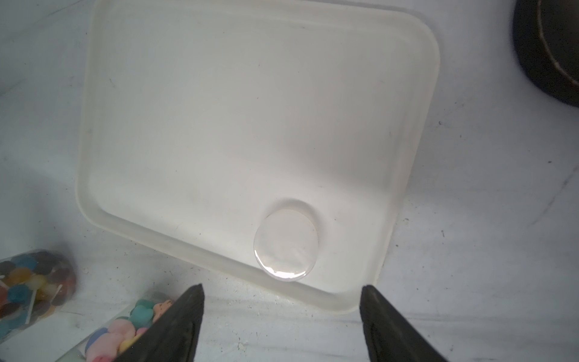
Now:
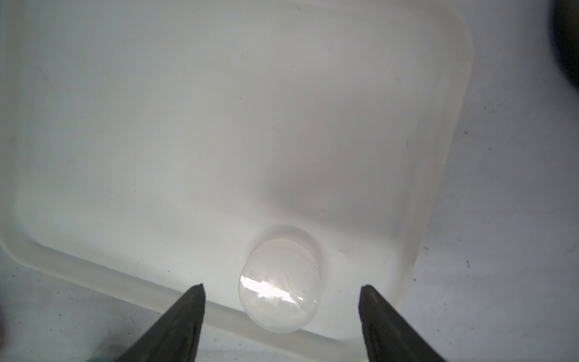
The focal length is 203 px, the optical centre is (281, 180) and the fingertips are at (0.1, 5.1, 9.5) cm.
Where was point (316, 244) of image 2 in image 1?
[315, 214]
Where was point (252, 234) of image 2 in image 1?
[265, 203]
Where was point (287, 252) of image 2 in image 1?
[292, 220]
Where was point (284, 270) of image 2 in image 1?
[287, 238]
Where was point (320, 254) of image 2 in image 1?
[318, 222]
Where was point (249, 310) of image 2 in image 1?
[263, 266]
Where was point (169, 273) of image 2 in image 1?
[200, 235]
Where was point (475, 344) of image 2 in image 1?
[449, 302]
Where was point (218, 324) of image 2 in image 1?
[237, 275]
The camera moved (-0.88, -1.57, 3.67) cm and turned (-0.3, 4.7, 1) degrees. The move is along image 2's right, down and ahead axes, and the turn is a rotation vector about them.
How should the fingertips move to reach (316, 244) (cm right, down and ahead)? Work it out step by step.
Same point in image 1: (315, 214)
Lens distortion: small
With the camera's turn undone = (315, 214) rotated by (0.3, -4.7, -1) degrees = (299, 212)
Shift in y = 212 − 244 = -32 px
Pixels from centre = 212 − 180 = 32 px
Depth = (focal length × move down − pixels from centre × move ahead) / shift = (203 × (-1.57) − 32 × 3.67) / (-32) = (-318.71 − 117.44) / (-32) = -436.15 / (-32) = 13.6 cm
Right of the camera ≈ 2.3 cm
Down from the camera ≈ 4.0 cm
Offset = (right, down, depth) − fingertips = (2.3, 4.0, 13.6) − (0.1, 5.1, 9.5) = (2.2, -1.1, 4.1) cm
Between the fingers? no
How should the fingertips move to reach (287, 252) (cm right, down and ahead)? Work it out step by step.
Same point in image 1: (292, 220)
Lens distortion: small
With the camera's turn undone = (292, 220) rotated by (0.3, -4.7, -1) degrees = (276, 219)
Shift in y = 219 − 252 = -33 px
Pixels from centre = 219 − 180 = 39 px
Depth = (focal length × move down − pixels from centre × move ahead) / shift = (203 × (-1.57) − 39 × 3.67) / (-33) = (-318.71 − 143.13) / (-33) = -461.84 / (-33) = 14.0 cm
Right of the camera ≈ 0.4 cm
Down from the camera ≈ 4.6 cm
Offset = (right, down, depth) − fingertips = (0.4, 4.6, 14.0) − (0.1, 5.1, 9.5) = (0.3, -0.5, 4.5) cm
Between the fingers? no
